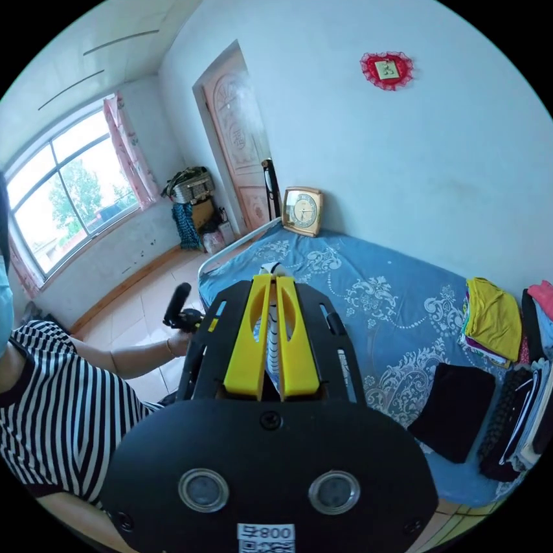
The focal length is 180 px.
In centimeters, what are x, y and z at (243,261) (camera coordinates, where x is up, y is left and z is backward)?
(11.8, 24.9, -137.0)

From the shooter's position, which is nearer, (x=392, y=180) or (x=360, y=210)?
(x=392, y=180)

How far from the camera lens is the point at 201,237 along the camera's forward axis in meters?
2.713

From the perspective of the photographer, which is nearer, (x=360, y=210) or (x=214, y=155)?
(x=360, y=210)

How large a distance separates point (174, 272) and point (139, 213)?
4.019 ft

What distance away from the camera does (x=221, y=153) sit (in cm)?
202.9

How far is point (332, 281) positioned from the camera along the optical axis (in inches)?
40.60

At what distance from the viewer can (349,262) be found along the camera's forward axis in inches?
44.08

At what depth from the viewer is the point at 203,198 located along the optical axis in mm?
2311

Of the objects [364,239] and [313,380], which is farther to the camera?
[364,239]

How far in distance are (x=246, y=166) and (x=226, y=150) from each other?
0.422 metres

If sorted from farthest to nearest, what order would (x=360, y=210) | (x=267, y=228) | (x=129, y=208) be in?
1. (x=129, y=208)
2. (x=267, y=228)
3. (x=360, y=210)

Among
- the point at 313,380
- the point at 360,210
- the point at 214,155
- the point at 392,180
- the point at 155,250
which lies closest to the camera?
the point at 313,380

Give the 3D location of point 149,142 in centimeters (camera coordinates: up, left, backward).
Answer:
(224.6, 206.8, -207.4)

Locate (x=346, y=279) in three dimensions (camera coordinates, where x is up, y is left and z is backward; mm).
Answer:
(-15, -408, -1020)

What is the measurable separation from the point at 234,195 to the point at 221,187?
22.8cm

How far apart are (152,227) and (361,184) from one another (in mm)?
3218

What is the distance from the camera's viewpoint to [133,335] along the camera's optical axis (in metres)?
1.820

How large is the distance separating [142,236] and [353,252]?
326.8cm

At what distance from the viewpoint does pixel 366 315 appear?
0.812 m

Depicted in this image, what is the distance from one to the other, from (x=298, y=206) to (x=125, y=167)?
110.91 inches

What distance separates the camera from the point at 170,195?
89.57 inches

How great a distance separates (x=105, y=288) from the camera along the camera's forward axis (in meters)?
2.412
